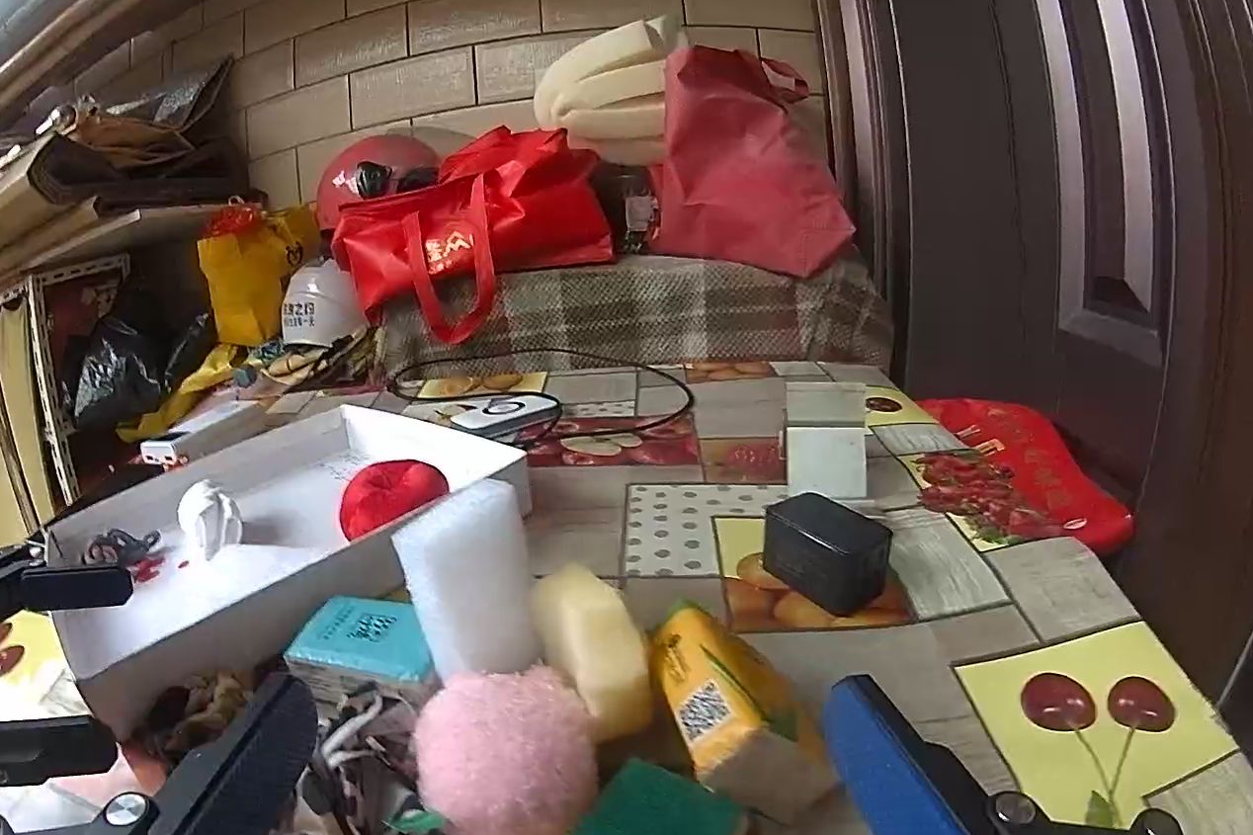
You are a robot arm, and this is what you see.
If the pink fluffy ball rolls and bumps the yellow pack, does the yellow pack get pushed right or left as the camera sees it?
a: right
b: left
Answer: a
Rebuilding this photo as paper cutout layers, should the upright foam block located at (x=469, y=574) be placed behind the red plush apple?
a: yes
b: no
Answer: b
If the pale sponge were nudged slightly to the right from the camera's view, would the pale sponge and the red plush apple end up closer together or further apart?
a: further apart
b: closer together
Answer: a
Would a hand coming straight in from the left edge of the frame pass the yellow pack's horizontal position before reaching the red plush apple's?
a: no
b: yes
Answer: a
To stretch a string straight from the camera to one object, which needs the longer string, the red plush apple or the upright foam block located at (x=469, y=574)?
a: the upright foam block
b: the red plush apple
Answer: b
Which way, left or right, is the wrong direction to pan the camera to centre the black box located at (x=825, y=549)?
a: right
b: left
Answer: b
